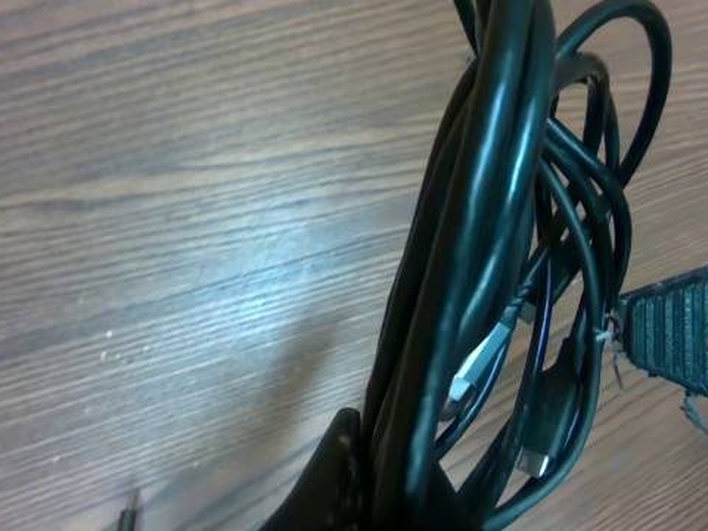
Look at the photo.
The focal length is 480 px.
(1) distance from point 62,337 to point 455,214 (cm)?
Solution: 25.1 centimetres
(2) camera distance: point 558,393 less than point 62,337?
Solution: yep
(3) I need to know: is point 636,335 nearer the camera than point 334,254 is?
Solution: yep
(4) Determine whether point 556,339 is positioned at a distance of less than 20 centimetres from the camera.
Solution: nope
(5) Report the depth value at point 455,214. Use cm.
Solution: 6.2 centimetres
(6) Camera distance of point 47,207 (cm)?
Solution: 26.4 centimetres
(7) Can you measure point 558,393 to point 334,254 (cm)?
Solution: 17.8 centimetres
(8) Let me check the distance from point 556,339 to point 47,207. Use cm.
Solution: 30.9 centimetres
